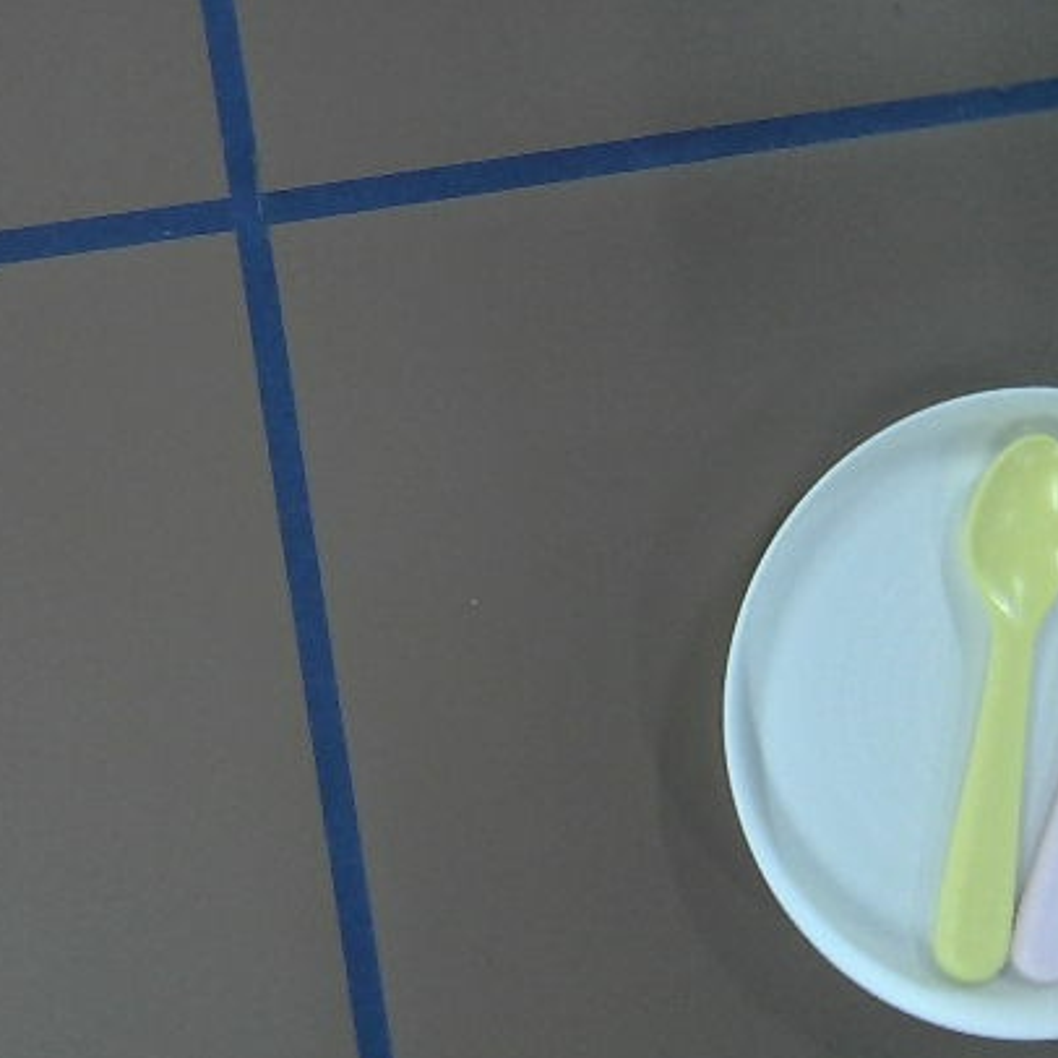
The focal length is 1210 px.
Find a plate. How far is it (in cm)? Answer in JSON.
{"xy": [858, 647], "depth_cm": 36.2}
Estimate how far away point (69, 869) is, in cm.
35.4
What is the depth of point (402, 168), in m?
0.362
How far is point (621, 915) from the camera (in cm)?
36.3
